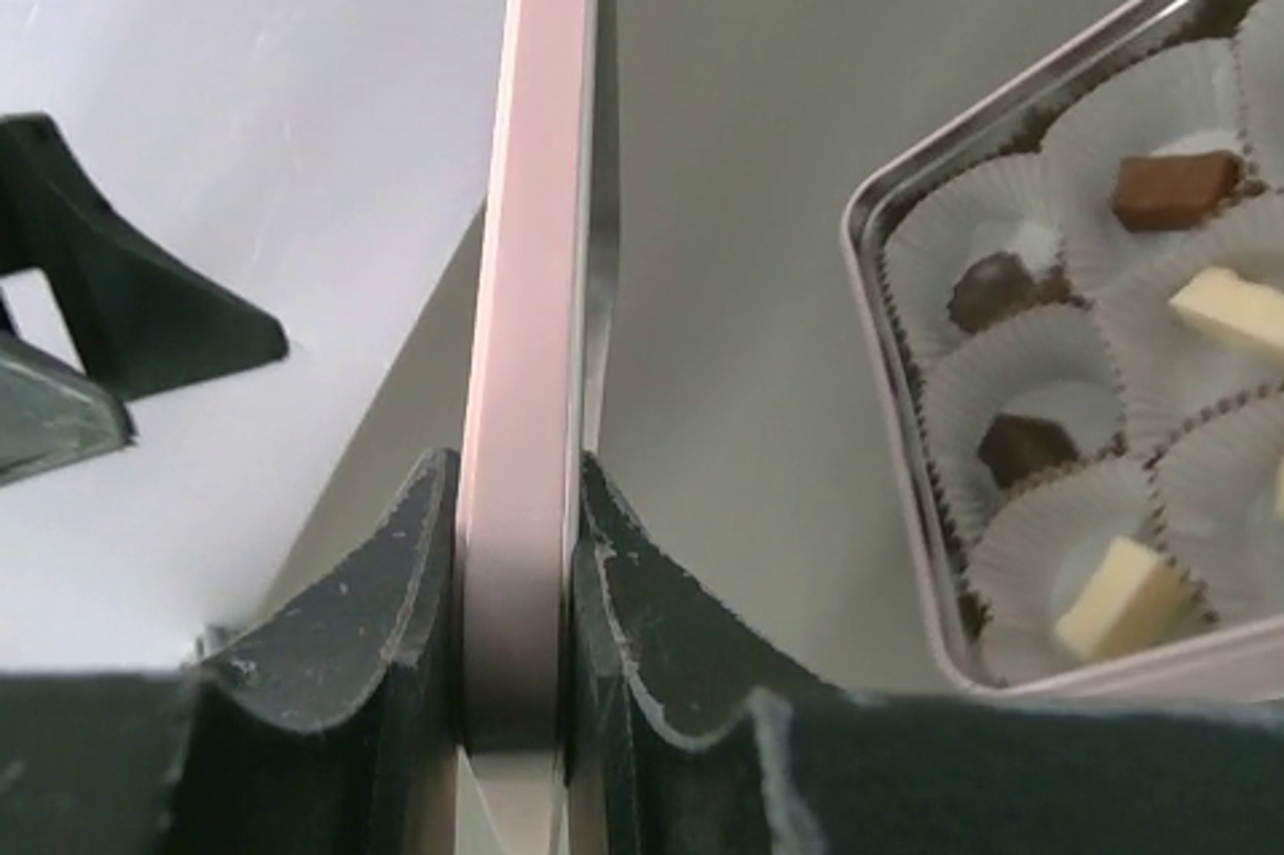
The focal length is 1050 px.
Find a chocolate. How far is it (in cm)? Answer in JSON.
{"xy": [1164, 196], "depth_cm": 31.6}
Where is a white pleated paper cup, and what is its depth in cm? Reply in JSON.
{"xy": [1170, 103], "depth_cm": 32.5}
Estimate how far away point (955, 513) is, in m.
0.31
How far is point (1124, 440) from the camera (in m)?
0.29
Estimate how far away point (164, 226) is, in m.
0.76
